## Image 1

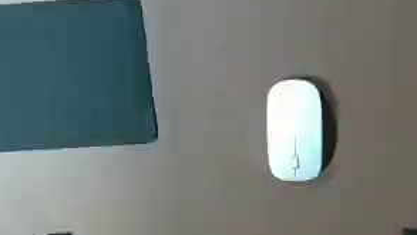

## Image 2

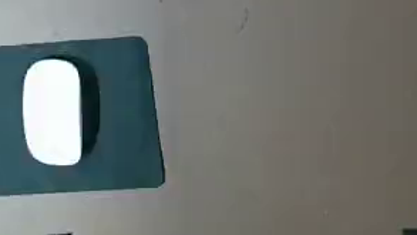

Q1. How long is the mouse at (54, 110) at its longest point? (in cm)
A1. 11.0 centimetres

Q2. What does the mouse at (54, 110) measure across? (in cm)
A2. 6.1 centimetres

